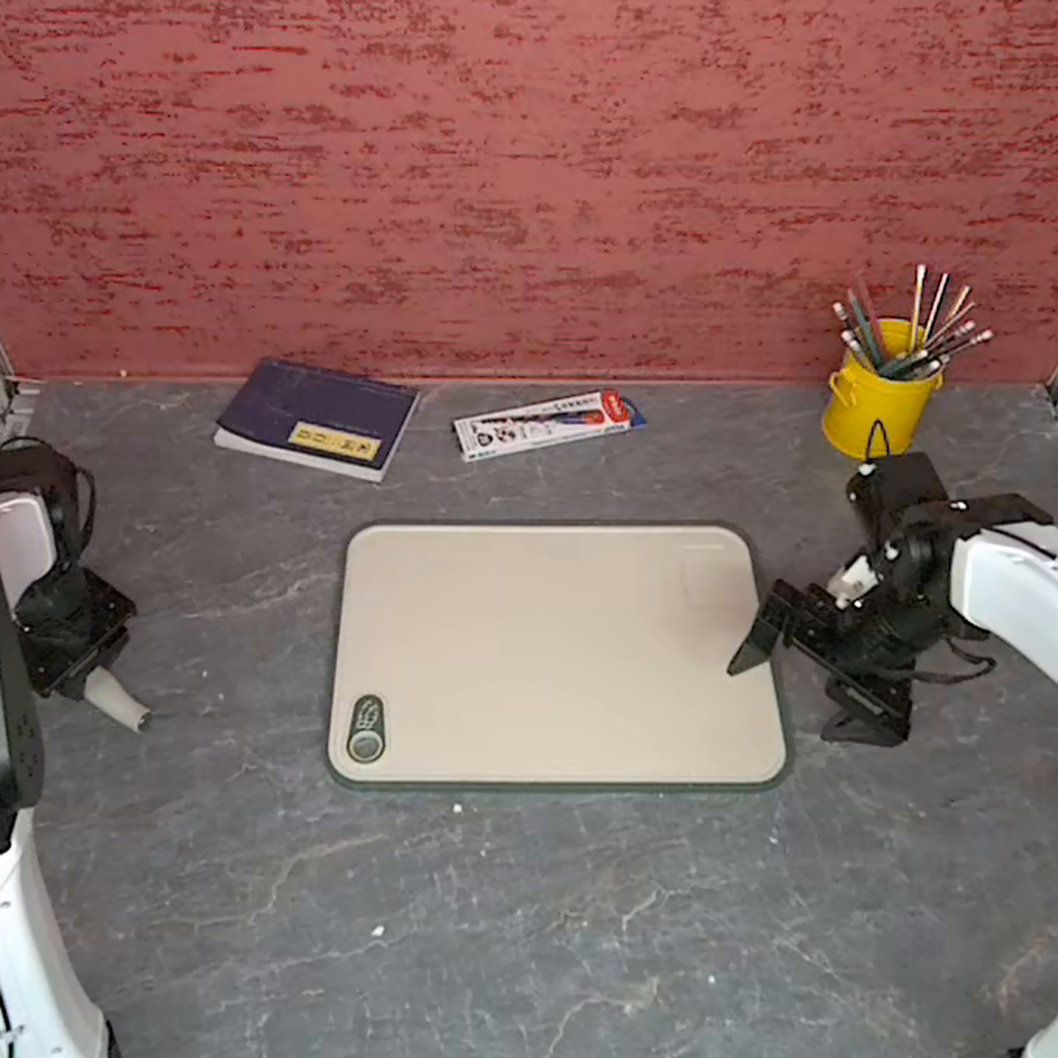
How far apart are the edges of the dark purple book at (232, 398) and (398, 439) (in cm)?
18.9
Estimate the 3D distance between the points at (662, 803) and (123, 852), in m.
0.441
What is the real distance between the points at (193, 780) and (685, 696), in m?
0.431
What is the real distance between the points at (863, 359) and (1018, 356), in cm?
27.7
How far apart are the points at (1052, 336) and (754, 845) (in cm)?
68.0
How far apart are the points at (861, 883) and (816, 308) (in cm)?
58.4
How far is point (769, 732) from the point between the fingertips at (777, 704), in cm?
6.3
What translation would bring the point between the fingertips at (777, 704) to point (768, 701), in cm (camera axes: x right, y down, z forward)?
1.0, 1.1, 7.0
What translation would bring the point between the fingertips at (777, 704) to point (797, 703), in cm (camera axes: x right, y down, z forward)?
3.7, 1.3, 7.4
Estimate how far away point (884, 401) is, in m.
1.116
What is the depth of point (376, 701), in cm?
97.5
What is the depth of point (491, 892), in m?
0.885
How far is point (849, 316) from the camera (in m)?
1.108
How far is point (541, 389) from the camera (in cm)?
124.1
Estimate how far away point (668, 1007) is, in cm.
83.4
